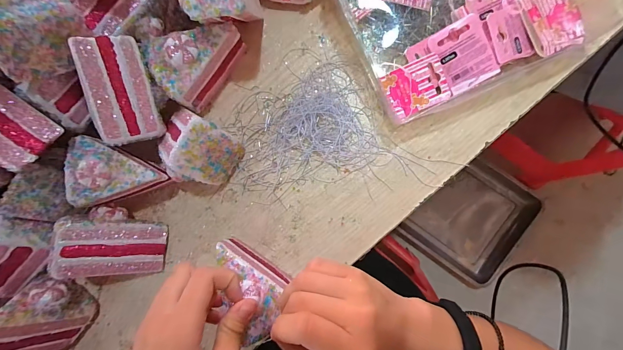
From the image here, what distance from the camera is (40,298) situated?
0.267m

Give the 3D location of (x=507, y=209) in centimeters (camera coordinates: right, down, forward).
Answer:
(60.2, 10.6, 89.8)

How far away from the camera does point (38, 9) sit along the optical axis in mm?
214

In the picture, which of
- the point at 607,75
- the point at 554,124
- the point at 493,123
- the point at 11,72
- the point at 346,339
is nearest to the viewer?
the point at 346,339

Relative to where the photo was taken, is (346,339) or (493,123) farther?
(493,123)

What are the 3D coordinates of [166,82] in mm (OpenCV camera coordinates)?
(-130, -83, 263)

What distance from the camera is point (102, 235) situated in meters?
0.268

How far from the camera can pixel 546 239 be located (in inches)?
35.65

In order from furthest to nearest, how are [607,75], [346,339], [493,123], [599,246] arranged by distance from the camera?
[599,246] → [607,75] → [493,123] → [346,339]

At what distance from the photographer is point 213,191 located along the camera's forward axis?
30.6cm

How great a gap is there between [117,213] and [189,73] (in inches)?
6.04

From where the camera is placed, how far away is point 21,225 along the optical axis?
26.7 cm

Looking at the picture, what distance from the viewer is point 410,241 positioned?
2.909ft

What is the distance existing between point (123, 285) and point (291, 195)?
203 mm

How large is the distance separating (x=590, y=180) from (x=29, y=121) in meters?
1.237

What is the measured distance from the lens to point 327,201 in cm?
29.4

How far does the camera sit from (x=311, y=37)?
0.307m

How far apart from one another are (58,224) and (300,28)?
0.961 ft

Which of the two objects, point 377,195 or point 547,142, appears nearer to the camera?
point 377,195

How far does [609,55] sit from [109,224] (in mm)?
654

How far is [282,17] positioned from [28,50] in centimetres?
21.7

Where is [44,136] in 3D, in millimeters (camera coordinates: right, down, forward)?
(-222, -32, 243)

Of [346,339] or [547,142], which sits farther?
[547,142]
